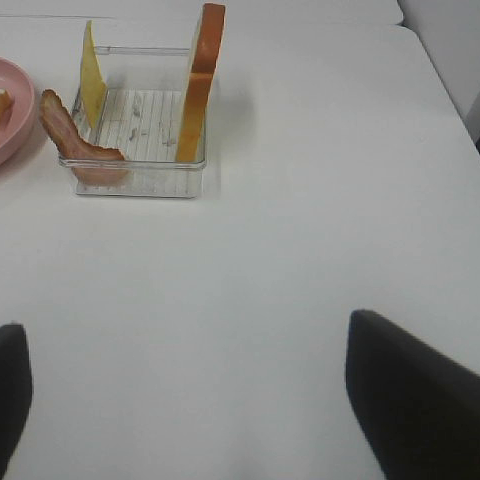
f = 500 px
Operator: So if I just push forward from here, do I pass within 0.032 m of the thick bread slice near <206, 44>?
A: No
B: Yes
Robot: A
Operator: Compute the distance along the gripper's forward axis from the finger tips to the thick bread slice near <206, 44>.
A: 0.348 m
B: 0.170 m
C: 0.499 m
D: 0.243 m
Robot: A
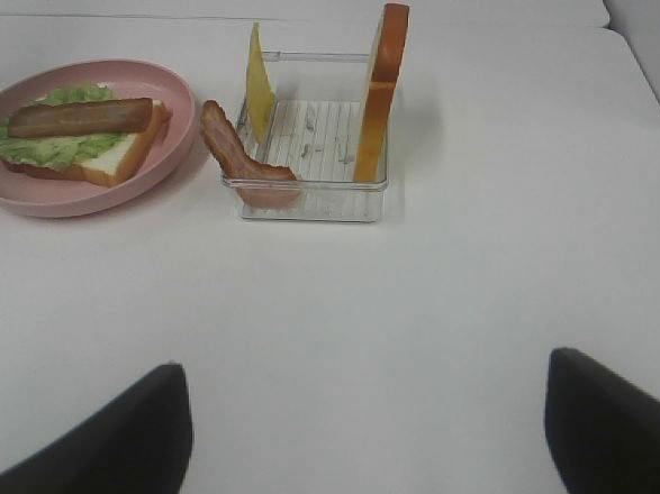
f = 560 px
Operator: Compute the distance along the gripper's forward axis from the finger tips to the thick bread slice near <116, 165>.
A: 0.385 m
B: 0.551 m
C: 0.269 m
D: 0.788 m
Robot: A
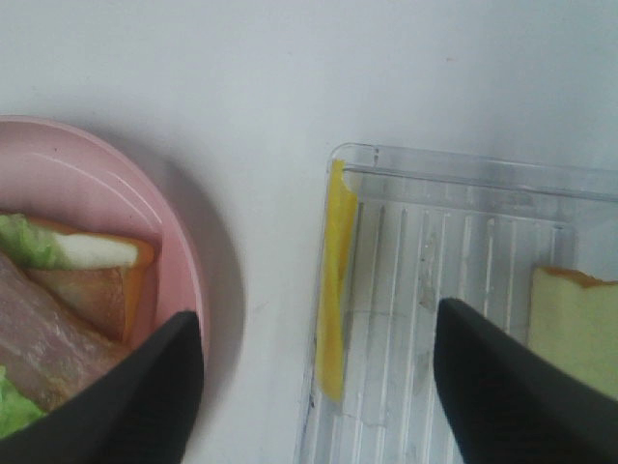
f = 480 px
Operator: Compute the distance along the gripper's forward axis from the finger tips to the plate near <65, 176>.
A: 0.523 m
B: 0.080 m
C: 0.280 m
D: 0.150 m
Robot: D
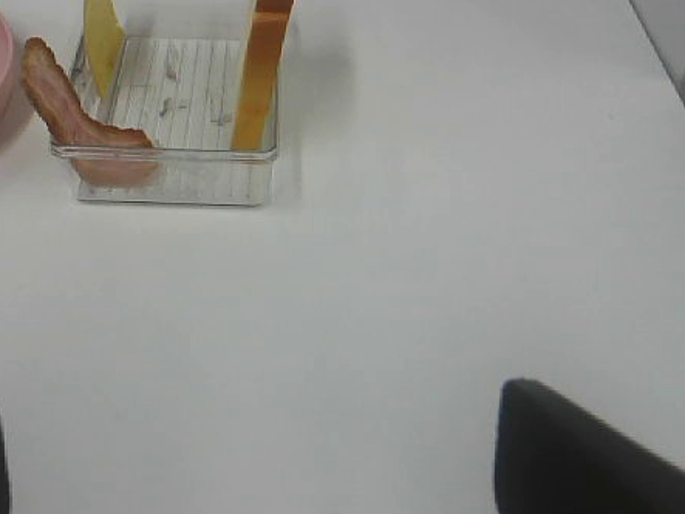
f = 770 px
Operator: Compute the distance along the gripper's forward axis from the finger tips to the bacon strip near <48, 89>.
A: 0.338 m
B: 0.201 m
Robot: A
